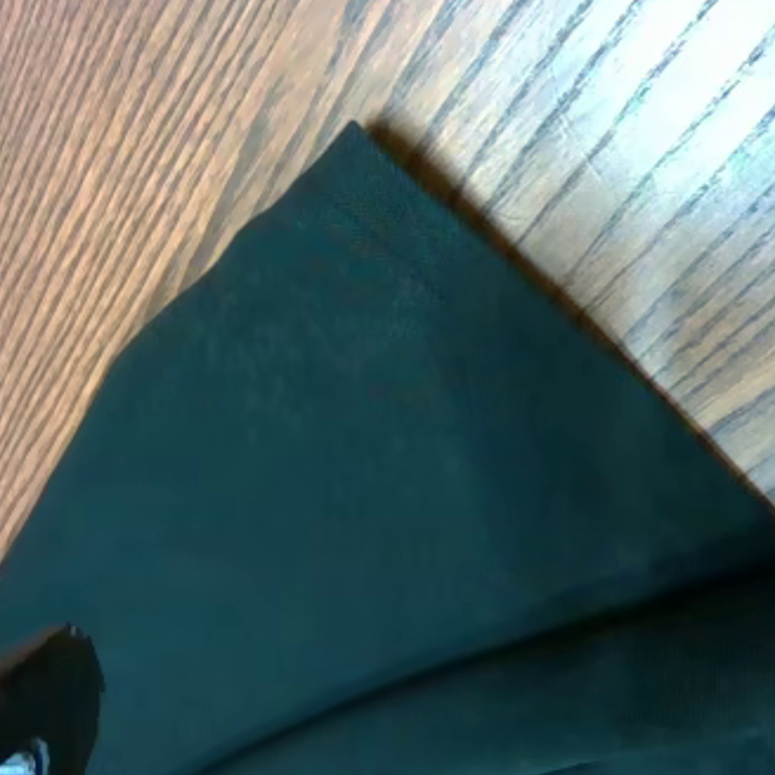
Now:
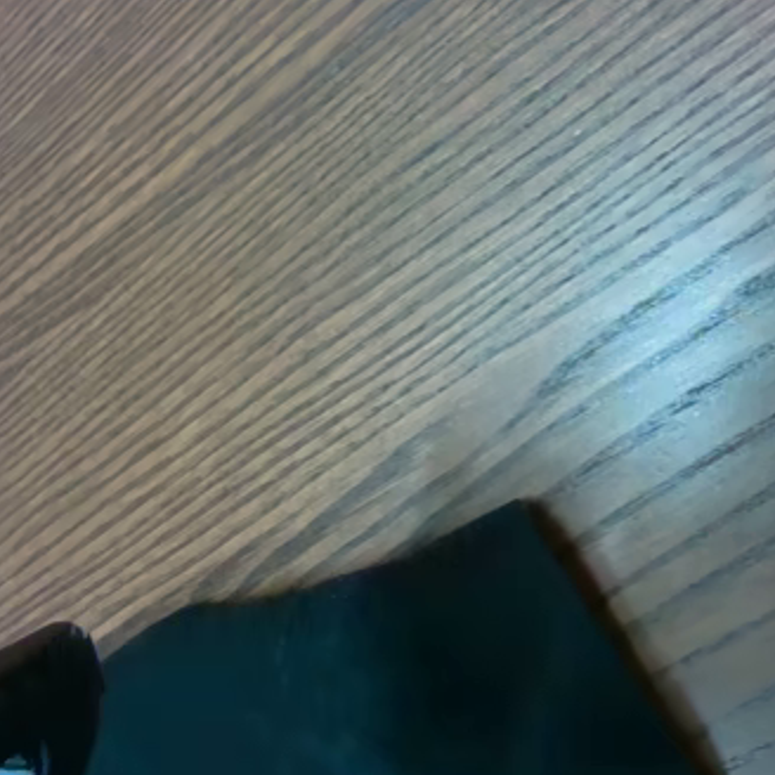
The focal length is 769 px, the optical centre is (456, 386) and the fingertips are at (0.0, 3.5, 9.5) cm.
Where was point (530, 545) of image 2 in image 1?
[379, 163]
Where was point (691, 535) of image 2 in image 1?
[509, 100]
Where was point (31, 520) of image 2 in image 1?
[3, 316]
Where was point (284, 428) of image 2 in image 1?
[159, 145]
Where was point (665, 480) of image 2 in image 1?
[477, 56]
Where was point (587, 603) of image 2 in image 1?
[446, 202]
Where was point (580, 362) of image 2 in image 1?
out of view
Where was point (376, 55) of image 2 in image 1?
out of view
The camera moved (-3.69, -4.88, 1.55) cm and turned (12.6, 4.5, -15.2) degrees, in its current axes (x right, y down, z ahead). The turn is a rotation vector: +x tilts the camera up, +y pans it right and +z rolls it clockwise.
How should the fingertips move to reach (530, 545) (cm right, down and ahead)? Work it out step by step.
In image 1: (379, 163)
Lens distortion: small
With the camera's turn undone = (379, 163) rotated by (-12.6, -4.5, 15.2) degrees = (360, 315)
Parallax in y = 315 - 545 = -230 px
Pixels from centre = 315 - 386 = -71 px
Depth = (focal length · move down - pixels from centre · move ahead) / parallax = (769 · (-4.88) - (-71) · 1.55) / (-230) = (-3752.72 - (-110.05)) / (-230) = -3642.67 / (-230) = 15.8 cm
Right of the camera = (x - centre x) · depth / focal length = (530 - 456) · 15.8 / 769 = 1.5 cm
Down from the camera = (y - centre y) · depth / focal length = (545 - 386) · 15.8 / 769 = 3.3 cm
Offset = (right, down, depth) - fingertips = (1.5, 3.3, 15.8) - (0.0, 3.5, 9.5) = (1.5, -0.2, 6.3) cm
Between the fingers? no
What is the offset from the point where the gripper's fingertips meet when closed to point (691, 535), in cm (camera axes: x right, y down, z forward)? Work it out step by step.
In image 1: (509, 100)
Lens distortion: small
With the camera's turn undone = (509, 100) rotated by (-12.6, -4.5, 15.2) degrees = (495, 294)
Parallax in y = 294 - 535 = -241 px
Pixels from centre = 294 - 386 = -92 px
Depth = (focal length · move down - pixels from centre · move ahead) / parallax = (769 · (-4.88) - (-92) · 1.55) / (-241) = (-3752.72 - (-142.6)) / (-241) = -3610.12 / (-241) = 15.0 cm
Right of the camera = (x - centre x) · depth / focal length = (691 - 456) · 15.0 / 769 = 4.6 cm
Down from the camera = (y - centre y) · depth / focal length = (535 - 386) · 15.0 / 769 = 2.9 cm
Offset = (right, down, depth) - fingertips = (4.6, 2.9, 15.0) - (0.0, 3.5, 9.5) = (4.6, -0.6, 5.5) cm
Between the fingers? no
